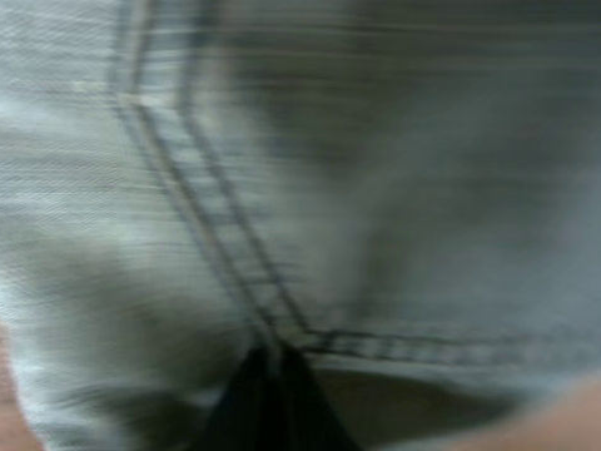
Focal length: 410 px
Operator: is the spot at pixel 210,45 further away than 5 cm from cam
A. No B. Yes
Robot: B.
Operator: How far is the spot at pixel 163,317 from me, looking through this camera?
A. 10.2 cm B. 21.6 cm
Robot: A.
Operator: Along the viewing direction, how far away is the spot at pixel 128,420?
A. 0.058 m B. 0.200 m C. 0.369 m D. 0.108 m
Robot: D.
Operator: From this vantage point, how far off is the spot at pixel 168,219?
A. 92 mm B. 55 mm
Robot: A.
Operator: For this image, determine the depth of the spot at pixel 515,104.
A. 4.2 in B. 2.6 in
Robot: A.
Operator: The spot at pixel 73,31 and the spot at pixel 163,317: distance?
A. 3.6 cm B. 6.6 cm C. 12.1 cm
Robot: B.
